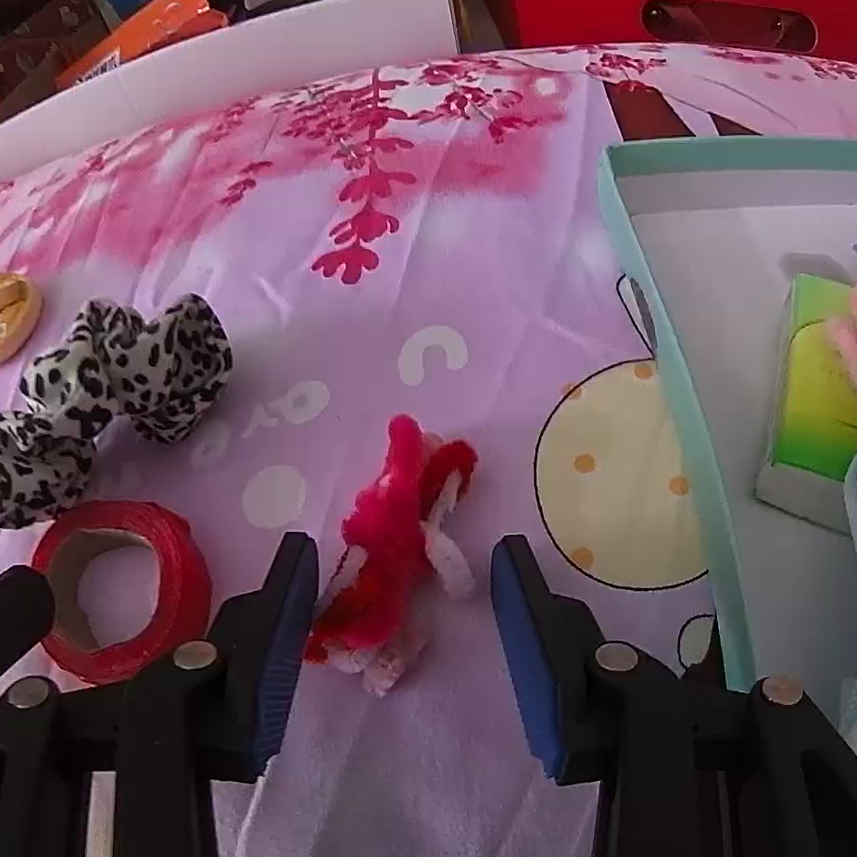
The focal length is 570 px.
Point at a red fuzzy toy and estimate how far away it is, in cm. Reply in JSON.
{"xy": [403, 541], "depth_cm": 11.9}
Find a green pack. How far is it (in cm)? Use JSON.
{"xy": [814, 394], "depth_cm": 10.8}
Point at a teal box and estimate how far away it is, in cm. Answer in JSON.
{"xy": [666, 338], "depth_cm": 12.5}
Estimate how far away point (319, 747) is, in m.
0.11
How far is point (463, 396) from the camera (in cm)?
15.8
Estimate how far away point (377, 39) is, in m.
0.29
